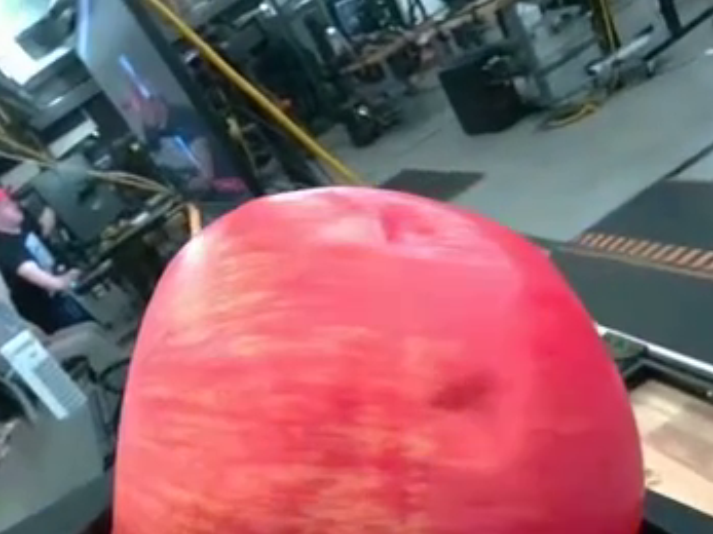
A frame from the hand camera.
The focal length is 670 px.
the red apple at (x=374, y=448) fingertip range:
1.7 inches
